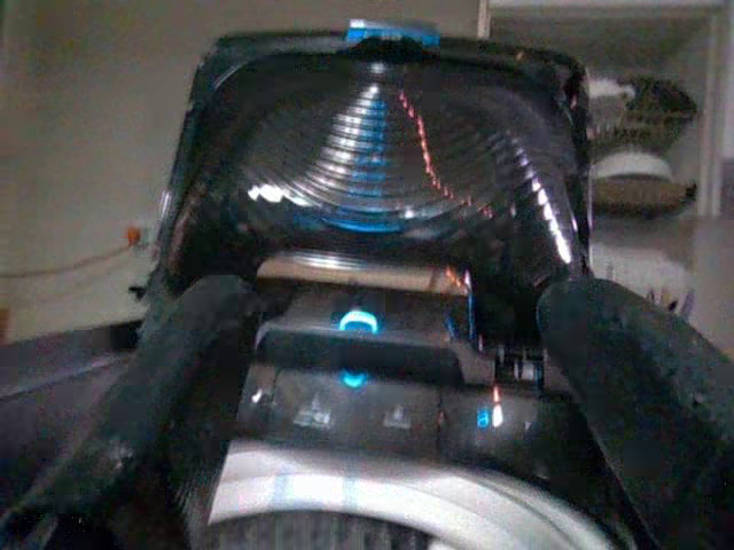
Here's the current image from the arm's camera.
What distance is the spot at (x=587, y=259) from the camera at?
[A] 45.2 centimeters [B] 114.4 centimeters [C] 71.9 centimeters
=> [A]
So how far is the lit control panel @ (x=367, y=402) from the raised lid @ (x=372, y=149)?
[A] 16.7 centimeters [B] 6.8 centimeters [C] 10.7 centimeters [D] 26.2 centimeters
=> [D]
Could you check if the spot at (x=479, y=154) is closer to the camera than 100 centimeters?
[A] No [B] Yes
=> [B]
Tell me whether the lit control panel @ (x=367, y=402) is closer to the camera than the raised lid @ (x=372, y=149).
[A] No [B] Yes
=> [B]
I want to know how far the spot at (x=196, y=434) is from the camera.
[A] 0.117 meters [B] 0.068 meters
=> [B]
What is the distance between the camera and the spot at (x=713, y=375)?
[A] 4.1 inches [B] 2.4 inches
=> [B]
